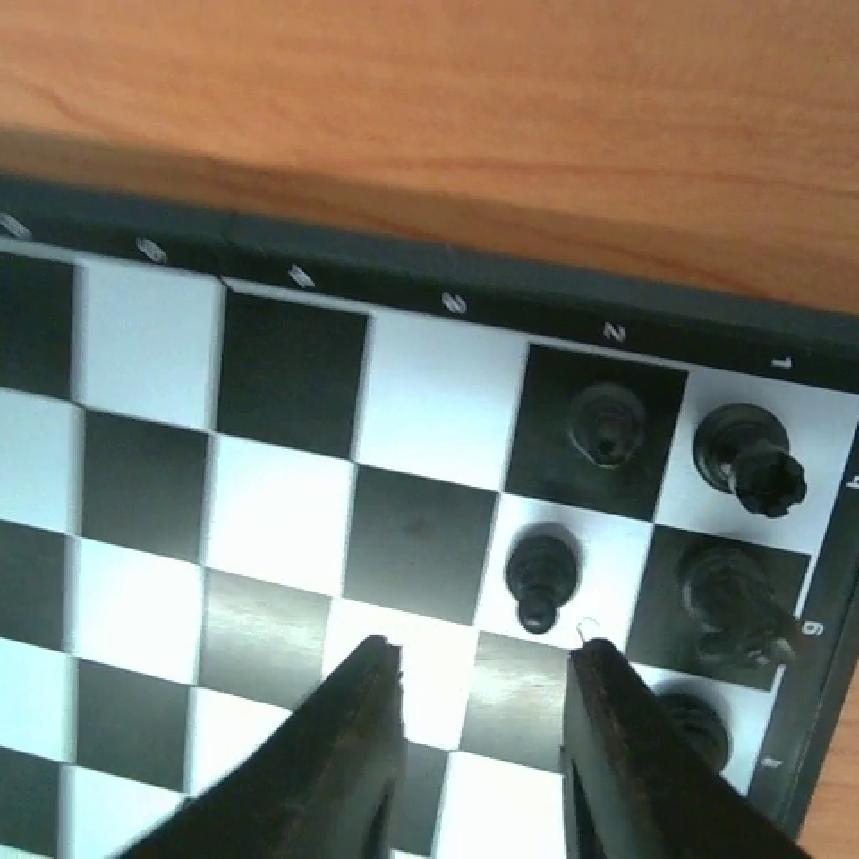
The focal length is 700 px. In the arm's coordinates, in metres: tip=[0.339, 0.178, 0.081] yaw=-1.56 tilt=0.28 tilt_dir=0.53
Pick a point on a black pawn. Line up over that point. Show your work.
Black pawn: pixel (541, 564)
Spot straight below the gripper: (525, 553)
Error right in the picture ≈ 0.004 m
Error up in the picture ≈ -0.002 m
Picture right, in the arm's axes = (cos(yaw), sin(yaw)) = (cos(-1.56), sin(-1.56)) = (0.011, -1.000)
Picture up, in the arm's axes = (-sin(yaw), cos(yaw)) = (1.000, 0.011)
Move = error right * picture right + error up * picture up = 0.004 * (0.011, -1.000) + (-0.002) * (1.000, 0.011) = (-0.002, -0.004) m
Goal = tip + move = (0.339, 0.178) + (-0.002, -0.004) = (0.337, 0.174) m
Distance to move = sqrt((-0.002)^2 + (-0.004)^2) = 0.004 m
Lined up already (within 0.02 m)? 0.004 < 0.02, so yes
